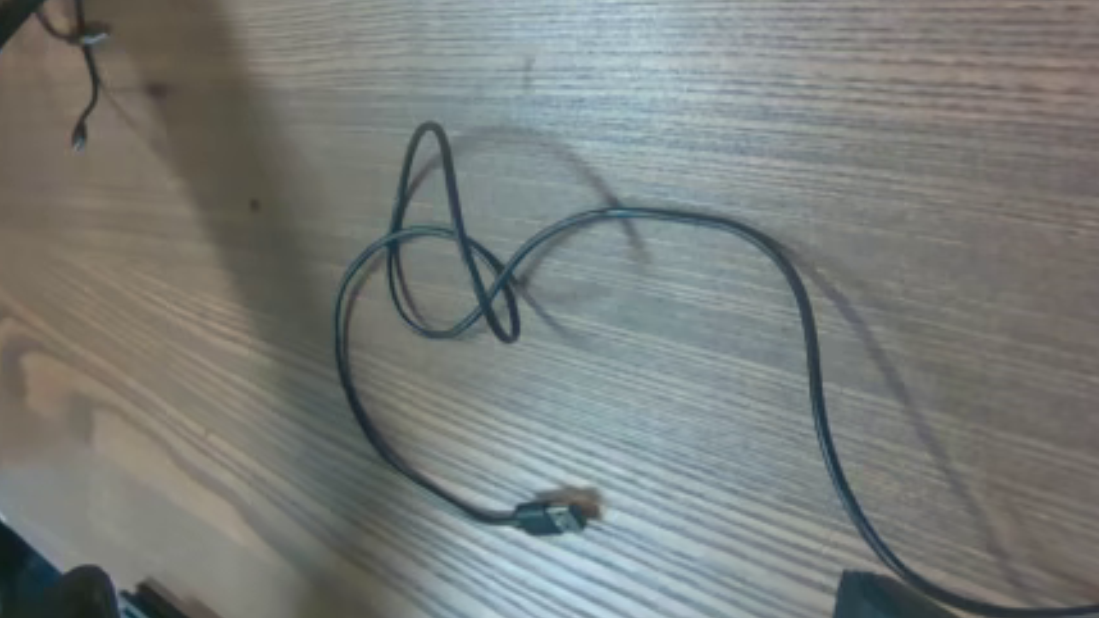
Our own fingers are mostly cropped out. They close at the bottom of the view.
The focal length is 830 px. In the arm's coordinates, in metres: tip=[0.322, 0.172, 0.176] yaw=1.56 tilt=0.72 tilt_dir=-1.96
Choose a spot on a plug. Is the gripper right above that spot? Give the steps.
Plug: pixel (541, 516)
Spot straight below the gripper: (900, 342)
Error right in the image ≈ -0.123 m
Error up in the image ≈ -0.089 m
Image right, in the arm's axes = (cos(yaw), sin(yaw)) = (cos(1.56), sin(1.56)) = (0.011, 1.000)
Image up, in the arm's axes = (-sin(yaw), cos(yaw)) = (-1.000, 0.011)
Move = error right × image right + error up × image up = -0.123 × (0.011, 1.000) + (-0.089) × (-1.000, 0.011) = (0.088, -0.124) m
New position = tip + move = (0.322, 0.172) + (0.088, -0.124) = (0.410, 0.048) m
Length of the move = √(0.088² + (-0.124)²) = 0.152 m
Lined up (within 0.02 m)? 0.152 ≥ 0.02, so no
